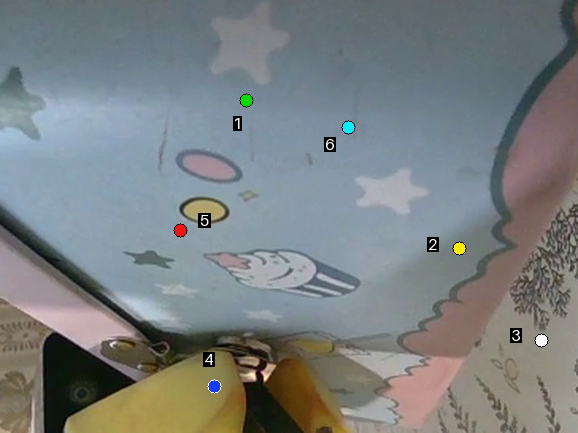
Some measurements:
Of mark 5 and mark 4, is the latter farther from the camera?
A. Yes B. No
A
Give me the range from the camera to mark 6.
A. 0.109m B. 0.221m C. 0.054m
C
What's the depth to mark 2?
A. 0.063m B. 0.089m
A
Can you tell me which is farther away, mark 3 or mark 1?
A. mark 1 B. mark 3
B
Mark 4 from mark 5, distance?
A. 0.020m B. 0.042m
B
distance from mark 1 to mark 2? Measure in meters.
0.026m.
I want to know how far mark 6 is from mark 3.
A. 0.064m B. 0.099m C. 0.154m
C
